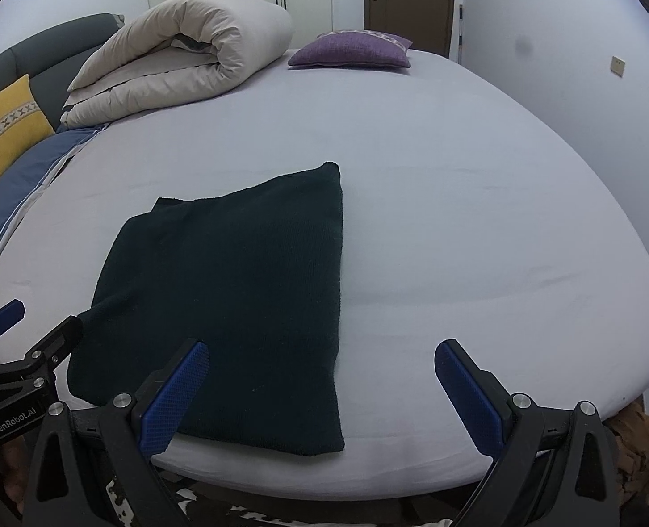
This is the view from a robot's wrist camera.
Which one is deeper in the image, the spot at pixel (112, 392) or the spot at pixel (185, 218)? spot at pixel (185, 218)
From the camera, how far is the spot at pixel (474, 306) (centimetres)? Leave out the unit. 22.3
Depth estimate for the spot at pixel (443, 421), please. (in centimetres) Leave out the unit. 16.5
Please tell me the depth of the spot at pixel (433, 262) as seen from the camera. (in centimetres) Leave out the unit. 25.6
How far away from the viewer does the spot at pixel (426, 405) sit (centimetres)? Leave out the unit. 17.5
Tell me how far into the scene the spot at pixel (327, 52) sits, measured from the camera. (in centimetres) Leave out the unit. 69.8
